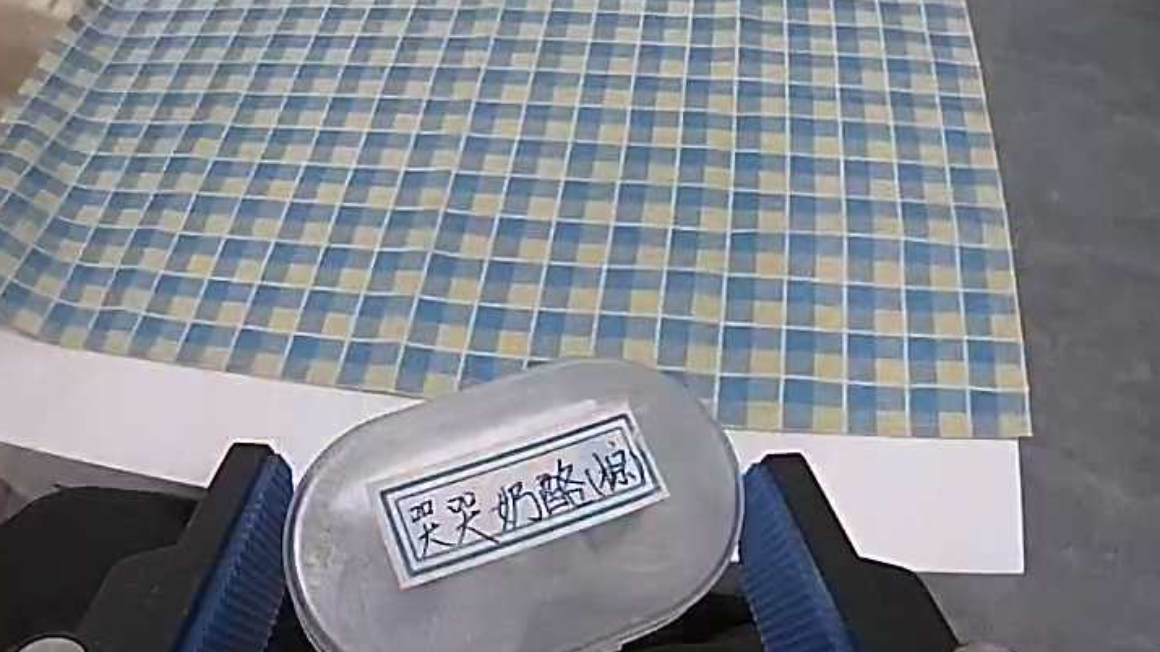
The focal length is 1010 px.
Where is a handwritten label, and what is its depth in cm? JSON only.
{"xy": [515, 526], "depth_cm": 12.2}
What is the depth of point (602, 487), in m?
0.13
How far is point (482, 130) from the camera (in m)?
0.58
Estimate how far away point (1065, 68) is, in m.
1.19
